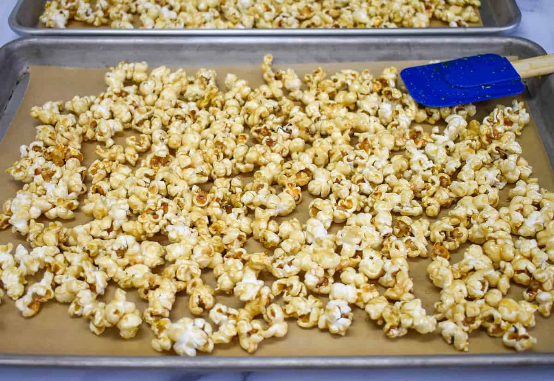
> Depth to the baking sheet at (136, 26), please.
About 75.6 cm.
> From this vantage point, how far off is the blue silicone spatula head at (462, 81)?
About 66.5 cm.
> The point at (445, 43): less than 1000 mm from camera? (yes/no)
Yes.
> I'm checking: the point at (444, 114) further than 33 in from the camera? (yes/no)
No.
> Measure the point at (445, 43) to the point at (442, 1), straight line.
About 6.9 cm.
